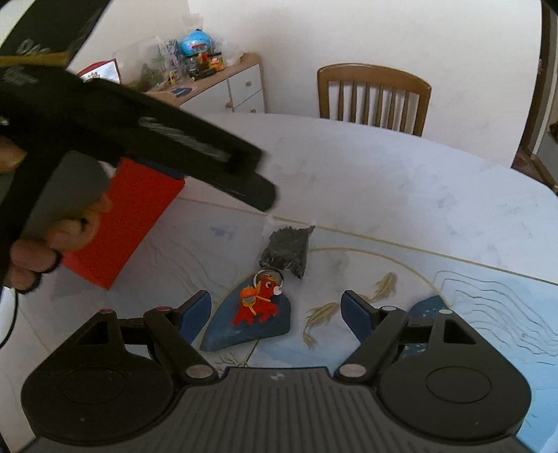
[INFO] the spot at pixel (308,167) depth estimate (centimetres): 38.9
[INFO] spatial distance the spot at pixel (342,269) to the spot at pixel (280,274) (centimetres): 6.4
[INFO] distance from camera to the spot at pixel (342,269) (centimetres): 26.1
